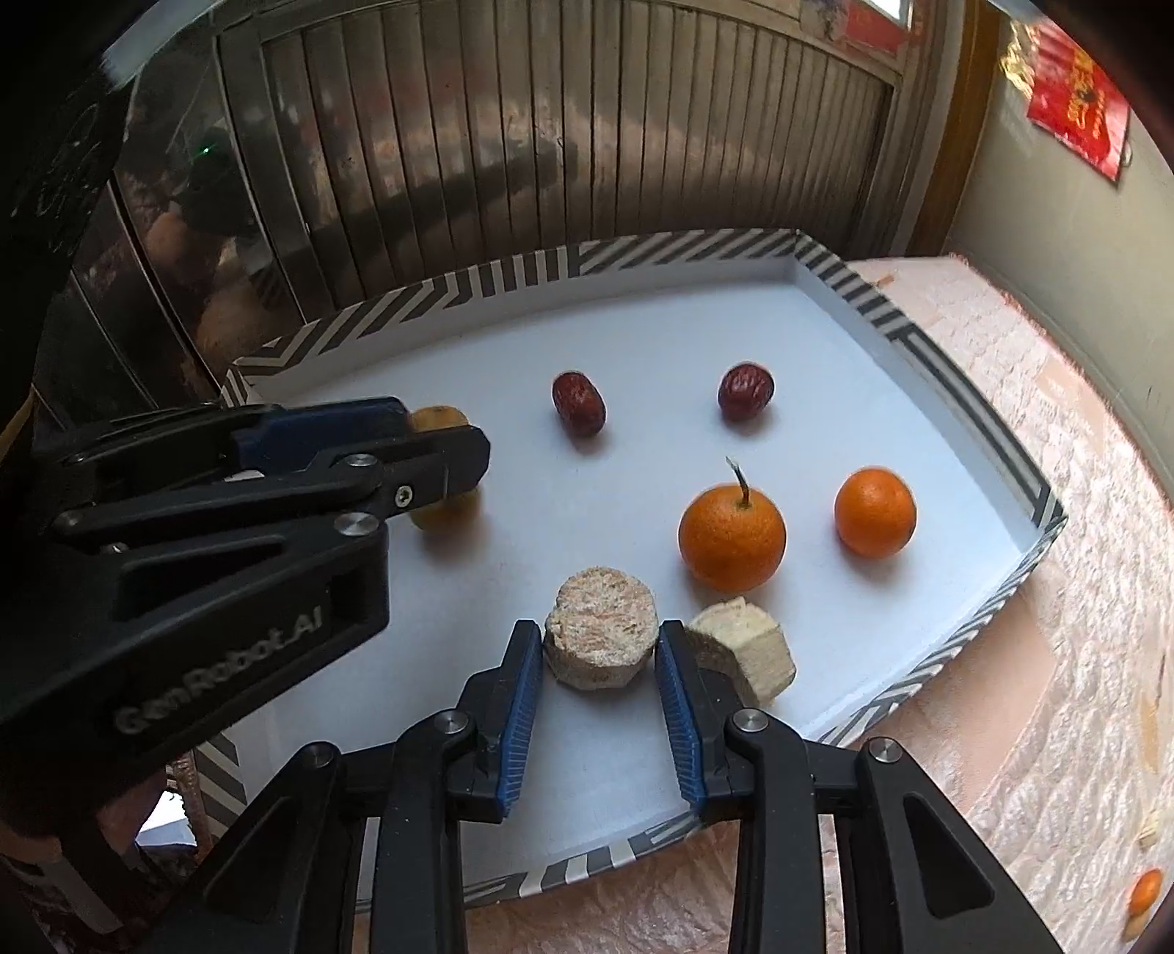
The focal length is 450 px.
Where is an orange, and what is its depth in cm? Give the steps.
Pixel: (731, 534)
Edge pixels: (698, 580), (766, 496)
Size in pixels = sqrt((766 - 698)^2 + (580 - 496)^2) = 108 px
True size ≈ 3.1 cm
Depth = focal length * true size / size in pixels = 450 * 3.1 / 108 = 12.9 cm
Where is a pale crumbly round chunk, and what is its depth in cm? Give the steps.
Pixel: (601, 624)
Edge pixels: (577, 688), (625, 573)
Size in pixels = sqrt((625 - 577)^2 + (688 - 573)^2) = 125 px
True size ≈ 3.4 cm
Depth = focal length * true size / size in pixels = 450 * 3.4 / 125 = 12.2 cm
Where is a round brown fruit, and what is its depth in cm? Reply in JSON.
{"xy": [454, 511], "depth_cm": 14.2}
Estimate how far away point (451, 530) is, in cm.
14.9
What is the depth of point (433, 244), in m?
0.241
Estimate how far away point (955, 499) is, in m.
0.157
